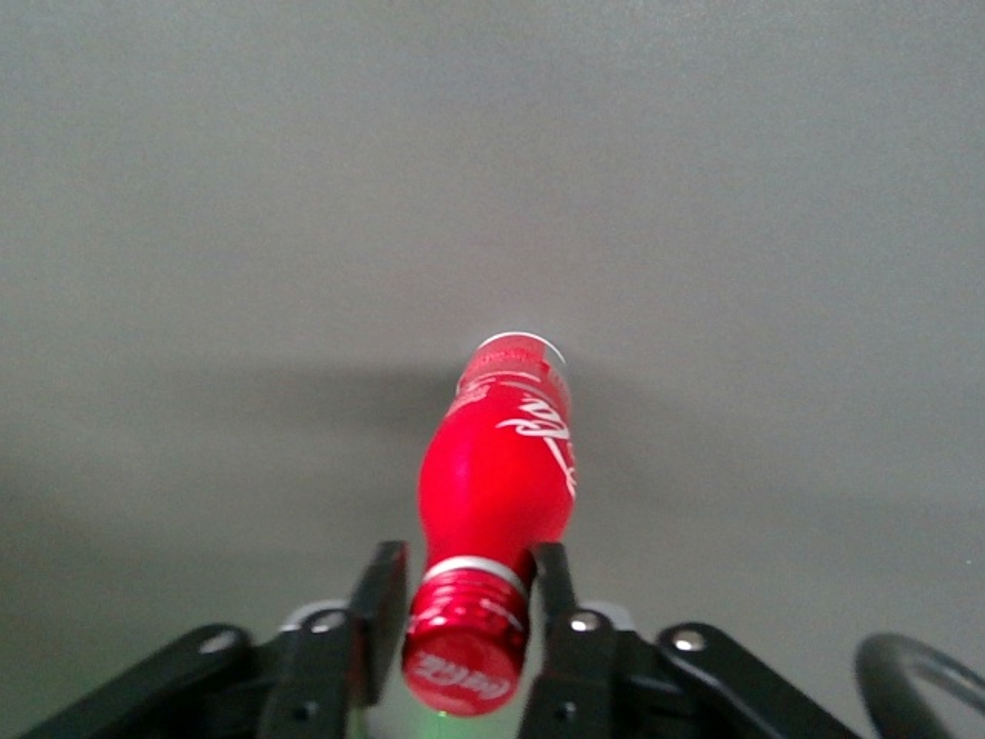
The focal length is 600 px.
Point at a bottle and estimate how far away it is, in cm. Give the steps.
Location: (497, 470)
Edge pixels: (420, 517), (563, 531)
Size in the image = √((563 − 420)² + (531 − 517)²) = 144 px
True size ≈ 3.9 cm
Distance from the camera = focal length × true size ÷ size in the image = 600 × 3.9 ÷ 144 = 16.2 cm
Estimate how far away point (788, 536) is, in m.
0.32
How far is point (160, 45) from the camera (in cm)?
25.8
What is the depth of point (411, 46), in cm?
25.4
